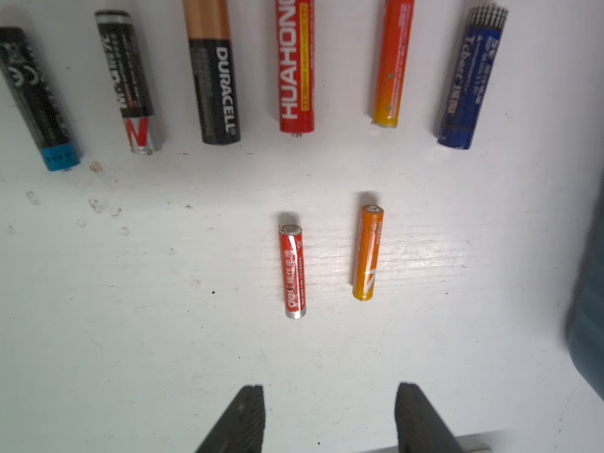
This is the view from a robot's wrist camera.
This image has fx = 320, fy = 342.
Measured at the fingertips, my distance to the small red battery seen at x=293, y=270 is 5.8cm.
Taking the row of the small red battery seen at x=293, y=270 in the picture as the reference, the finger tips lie below it.
